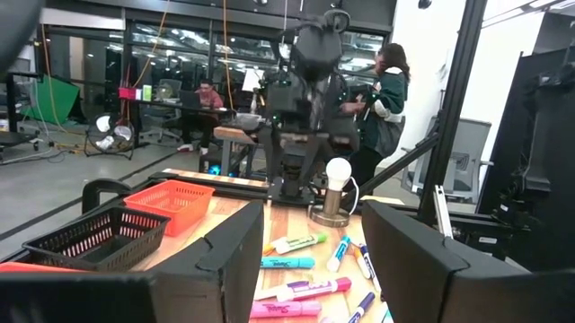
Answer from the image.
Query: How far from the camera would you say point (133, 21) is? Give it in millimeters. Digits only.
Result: 4291
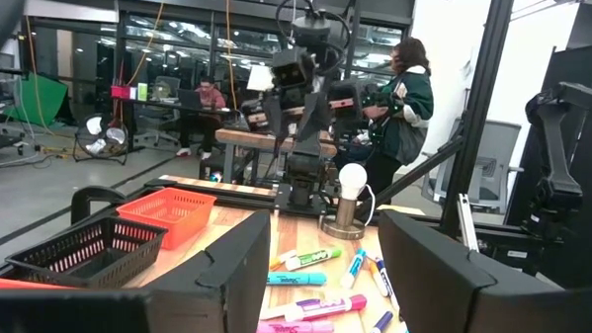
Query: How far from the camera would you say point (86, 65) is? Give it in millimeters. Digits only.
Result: 4456
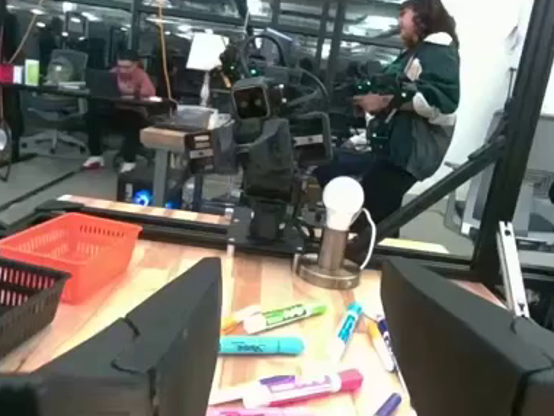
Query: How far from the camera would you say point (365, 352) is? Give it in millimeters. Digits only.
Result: 521
